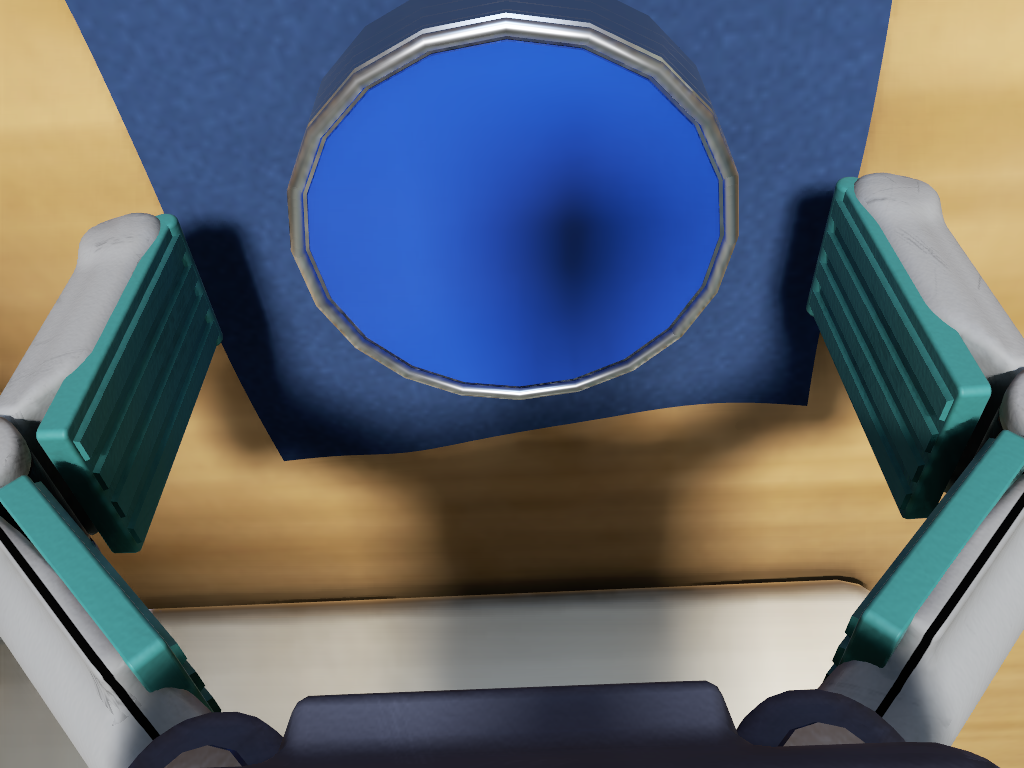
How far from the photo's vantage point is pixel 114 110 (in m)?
0.141

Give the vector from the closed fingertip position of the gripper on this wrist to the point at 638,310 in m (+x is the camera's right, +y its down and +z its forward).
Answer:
(0.022, 0.007, 0.014)

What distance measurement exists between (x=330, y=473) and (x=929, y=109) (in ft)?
0.479

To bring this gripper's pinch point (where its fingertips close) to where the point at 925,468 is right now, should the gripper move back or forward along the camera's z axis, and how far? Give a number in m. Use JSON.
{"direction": "back", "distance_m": 0.031}

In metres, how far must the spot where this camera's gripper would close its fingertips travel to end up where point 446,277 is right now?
0.013

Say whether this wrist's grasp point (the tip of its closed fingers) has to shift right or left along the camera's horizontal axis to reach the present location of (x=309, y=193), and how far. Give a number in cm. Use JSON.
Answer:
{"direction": "left", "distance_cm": 3.0}

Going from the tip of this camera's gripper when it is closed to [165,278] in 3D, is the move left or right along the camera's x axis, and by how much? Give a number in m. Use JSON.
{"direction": "left", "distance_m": 0.048}

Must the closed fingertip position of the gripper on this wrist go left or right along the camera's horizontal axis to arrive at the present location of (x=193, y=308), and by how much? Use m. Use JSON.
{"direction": "left", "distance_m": 0.048}

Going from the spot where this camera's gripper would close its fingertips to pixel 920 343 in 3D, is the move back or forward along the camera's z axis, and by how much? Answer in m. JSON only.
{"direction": "back", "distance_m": 0.033}

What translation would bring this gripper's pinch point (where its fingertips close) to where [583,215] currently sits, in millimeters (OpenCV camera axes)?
(12, -7, 0)

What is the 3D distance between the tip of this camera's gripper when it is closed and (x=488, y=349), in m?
0.024

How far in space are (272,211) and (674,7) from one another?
7.5cm

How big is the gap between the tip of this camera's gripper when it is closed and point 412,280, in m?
0.018

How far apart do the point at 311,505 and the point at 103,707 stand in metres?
0.138

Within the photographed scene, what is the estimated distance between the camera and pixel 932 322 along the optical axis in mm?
102

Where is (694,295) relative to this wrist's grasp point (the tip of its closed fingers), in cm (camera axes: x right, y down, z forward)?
(3.2, 0.4, 1.3)

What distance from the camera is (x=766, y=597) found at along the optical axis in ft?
0.765

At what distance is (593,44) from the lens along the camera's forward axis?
0.115 m

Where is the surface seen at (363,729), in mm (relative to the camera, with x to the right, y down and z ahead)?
(-11, 25, 62)

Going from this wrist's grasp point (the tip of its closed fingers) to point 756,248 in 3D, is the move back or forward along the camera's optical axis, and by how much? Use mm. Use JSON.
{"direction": "forward", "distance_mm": 25}
